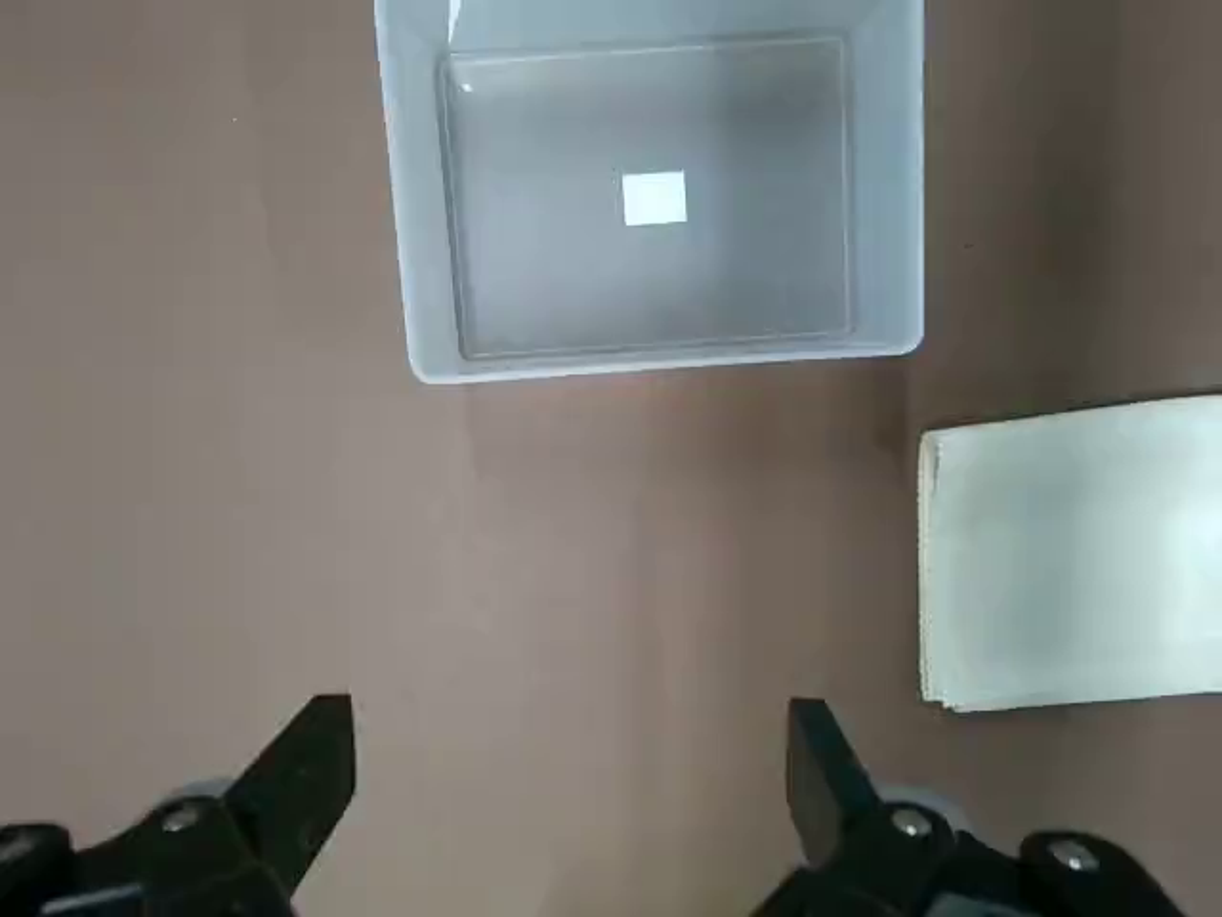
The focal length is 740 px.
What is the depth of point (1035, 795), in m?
0.613
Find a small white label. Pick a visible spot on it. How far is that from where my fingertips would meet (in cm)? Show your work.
Where the fingertips would meet: at (575, 709), depth: about 15.6 cm
Small white label: at (655, 195), depth: about 54.2 cm
Forward = object depth - fingertip depth = 54.2 - 15.6 = 38.6 cm
Right of the fingertips: about 3.9 cm
Down from the fingertips: about -25.1 cm
Distance = sqrt(forward^2 + right^2 + down^2) = sqrt(38.6^2 + 3.9^2 + (-25.1)^2) = 46.2 cm
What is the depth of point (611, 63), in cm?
52.7
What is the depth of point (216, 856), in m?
0.088
